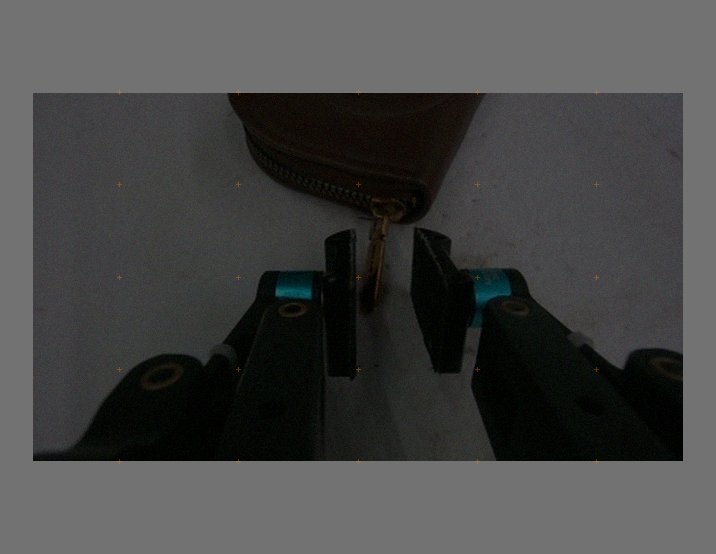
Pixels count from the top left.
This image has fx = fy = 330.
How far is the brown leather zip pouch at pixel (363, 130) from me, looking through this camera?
10.5 cm
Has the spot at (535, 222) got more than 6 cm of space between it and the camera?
yes
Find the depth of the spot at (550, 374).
5.3 cm
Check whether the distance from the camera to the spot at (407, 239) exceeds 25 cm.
no
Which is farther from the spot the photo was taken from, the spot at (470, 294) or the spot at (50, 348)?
the spot at (50, 348)
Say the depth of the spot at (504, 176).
13.4 cm
